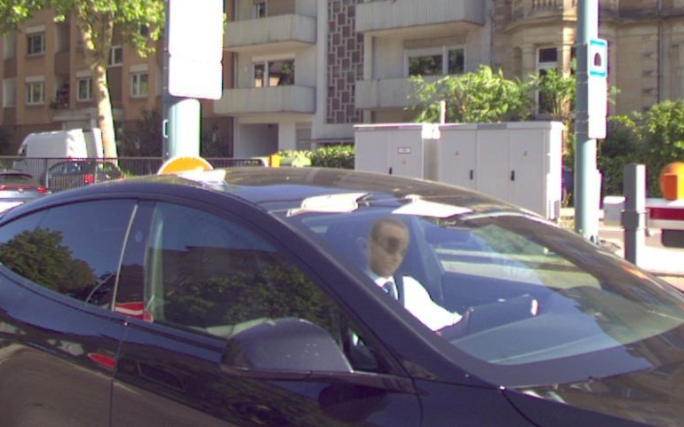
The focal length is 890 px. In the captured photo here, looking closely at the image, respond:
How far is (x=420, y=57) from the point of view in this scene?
1407 inches

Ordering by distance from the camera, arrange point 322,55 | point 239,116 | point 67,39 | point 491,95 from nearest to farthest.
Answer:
point 491,95 → point 322,55 → point 239,116 → point 67,39

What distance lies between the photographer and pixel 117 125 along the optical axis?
43.7m

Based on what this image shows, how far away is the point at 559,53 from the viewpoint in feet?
107

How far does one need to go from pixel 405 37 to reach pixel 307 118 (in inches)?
224

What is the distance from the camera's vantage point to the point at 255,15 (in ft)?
124

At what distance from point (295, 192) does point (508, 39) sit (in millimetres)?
27242

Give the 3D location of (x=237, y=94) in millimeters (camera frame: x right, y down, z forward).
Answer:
(-4325, -4814, 36356)

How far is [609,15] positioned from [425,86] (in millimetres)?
6718

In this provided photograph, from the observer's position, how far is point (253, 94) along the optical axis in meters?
35.8

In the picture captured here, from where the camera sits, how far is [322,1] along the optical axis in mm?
34812

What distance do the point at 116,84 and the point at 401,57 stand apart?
1809cm

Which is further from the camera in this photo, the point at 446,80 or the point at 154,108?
the point at 154,108

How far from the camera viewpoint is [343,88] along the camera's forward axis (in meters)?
34.4

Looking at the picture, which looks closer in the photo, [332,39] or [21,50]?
[332,39]

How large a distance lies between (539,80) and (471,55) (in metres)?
4.00

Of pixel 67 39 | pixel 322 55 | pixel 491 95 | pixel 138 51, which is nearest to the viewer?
pixel 491 95

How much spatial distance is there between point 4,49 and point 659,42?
3920 cm

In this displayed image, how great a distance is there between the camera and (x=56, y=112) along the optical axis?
44.4 m

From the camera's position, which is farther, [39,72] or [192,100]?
[39,72]

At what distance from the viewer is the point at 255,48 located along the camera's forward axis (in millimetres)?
37600

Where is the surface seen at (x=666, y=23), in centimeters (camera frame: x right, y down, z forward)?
(965, -551, 2640)

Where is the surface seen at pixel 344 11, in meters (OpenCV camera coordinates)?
(0.09, -8.00, 35.66)
